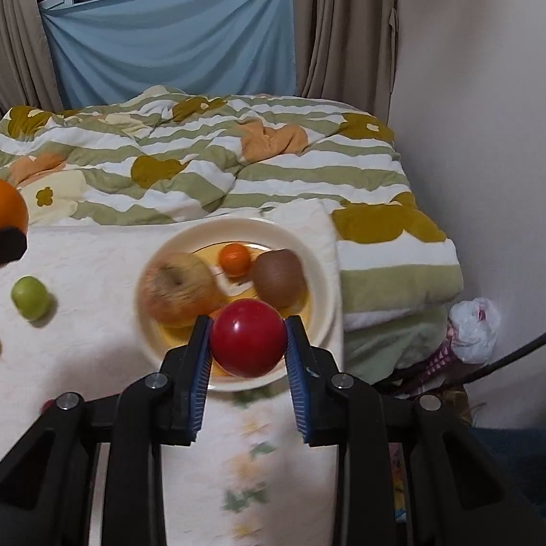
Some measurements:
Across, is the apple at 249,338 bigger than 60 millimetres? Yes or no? No
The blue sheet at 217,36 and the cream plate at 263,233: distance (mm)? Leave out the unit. 1313
